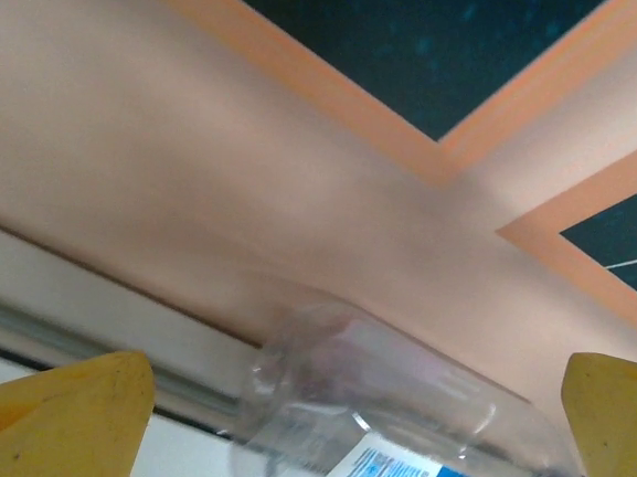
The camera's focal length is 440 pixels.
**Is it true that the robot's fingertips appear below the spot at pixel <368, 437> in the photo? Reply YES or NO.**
NO.

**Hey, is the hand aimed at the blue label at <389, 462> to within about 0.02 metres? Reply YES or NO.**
NO.

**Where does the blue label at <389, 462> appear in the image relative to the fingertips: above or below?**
In the image, the blue label at <389, 462> is below the fingertips.

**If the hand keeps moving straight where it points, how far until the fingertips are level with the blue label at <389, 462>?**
Around 1.0 centimetres forward.

